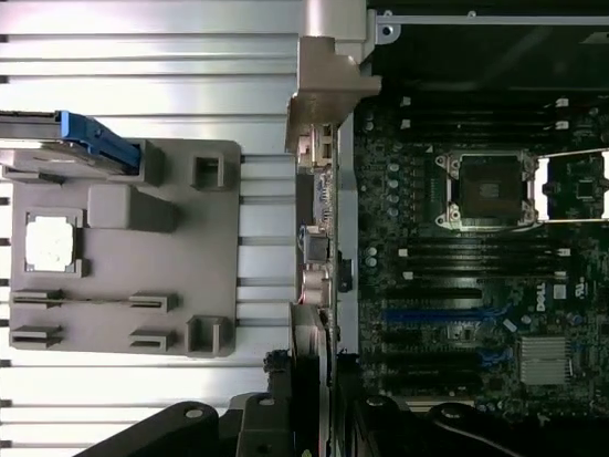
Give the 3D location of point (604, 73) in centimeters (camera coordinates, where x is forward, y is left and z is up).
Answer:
(37.1, -24.9, 12.9)

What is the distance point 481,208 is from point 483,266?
5.4cm

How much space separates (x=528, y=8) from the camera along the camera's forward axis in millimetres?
265

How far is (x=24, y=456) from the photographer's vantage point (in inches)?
16.17

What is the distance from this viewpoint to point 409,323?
1.333ft

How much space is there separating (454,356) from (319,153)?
0.328 metres

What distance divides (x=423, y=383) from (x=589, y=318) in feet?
0.552

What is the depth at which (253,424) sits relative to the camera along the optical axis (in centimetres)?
9.5

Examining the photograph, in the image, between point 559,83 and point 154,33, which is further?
point 154,33

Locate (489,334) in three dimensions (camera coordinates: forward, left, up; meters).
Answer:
(0.409, -0.173, -0.100)

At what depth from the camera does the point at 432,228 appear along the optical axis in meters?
0.409

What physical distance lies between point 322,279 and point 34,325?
0.374m

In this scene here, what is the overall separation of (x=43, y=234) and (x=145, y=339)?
13.6cm

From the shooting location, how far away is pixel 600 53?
0.335 m

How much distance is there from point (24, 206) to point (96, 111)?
0.377 ft

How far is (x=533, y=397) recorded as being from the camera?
409mm

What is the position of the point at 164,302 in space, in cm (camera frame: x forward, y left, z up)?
(38.6, 12.7, -6.7)

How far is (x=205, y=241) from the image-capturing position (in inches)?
16.30

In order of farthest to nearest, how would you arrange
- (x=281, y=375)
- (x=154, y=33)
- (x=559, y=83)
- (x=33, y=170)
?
(x=154, y=33) → (x=559, y=83) → (x=33, y=170) → (x=281, y=375)

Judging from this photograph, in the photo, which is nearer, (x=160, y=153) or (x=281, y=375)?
(x=281, y=375)

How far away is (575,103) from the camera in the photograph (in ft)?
1.349

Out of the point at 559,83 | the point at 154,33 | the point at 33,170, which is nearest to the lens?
the point at 33,170
